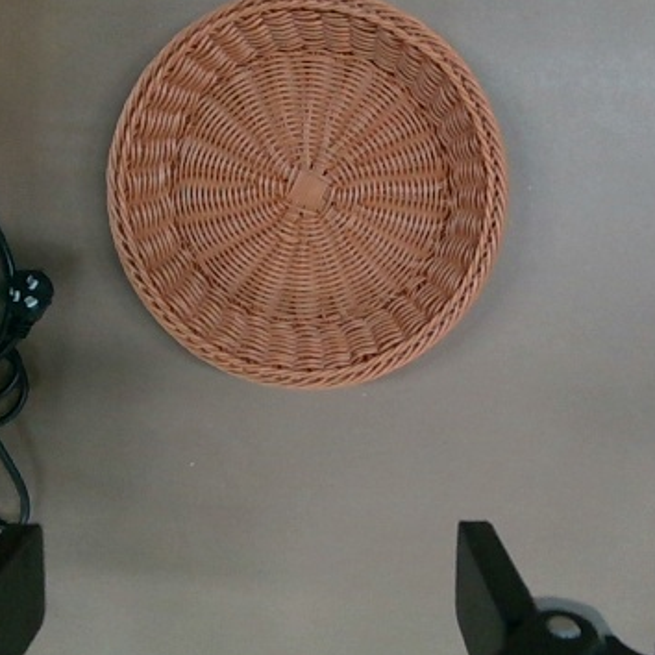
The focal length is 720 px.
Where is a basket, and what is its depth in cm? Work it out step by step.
Position in the image: (306, 161)
Edge pixels: (108, 188), (506, 188)
Span in the image = 506 − 108 = 398 px
True span ≈ 29.0 cm
Depth = focal length × true span ÷ span in the image = 720 × 29.0 ÷ 398 = 52.5 cm
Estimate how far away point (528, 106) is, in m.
0.56
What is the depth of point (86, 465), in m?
0.60
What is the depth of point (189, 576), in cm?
61.8
